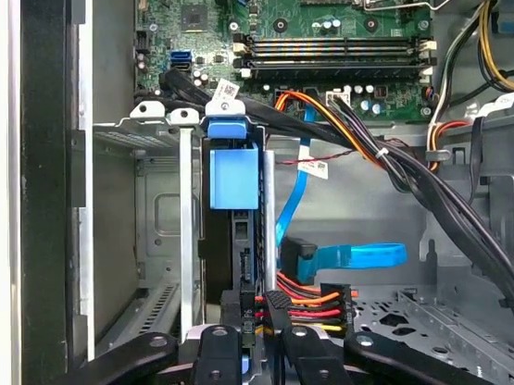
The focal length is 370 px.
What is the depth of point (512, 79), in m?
0.309
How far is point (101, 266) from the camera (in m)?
0.219
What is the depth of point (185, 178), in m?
0.165
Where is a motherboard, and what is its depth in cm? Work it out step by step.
Pixel: (266, 17)
Edges: (135, 31), (431, 31)
Size in the image = 431 - 135 = 296 px
True size ≈ 24.1 cm
Distance from the camera = focal length * true size / size in the image = 370 * 24.1 / 296 = 30.1 cm
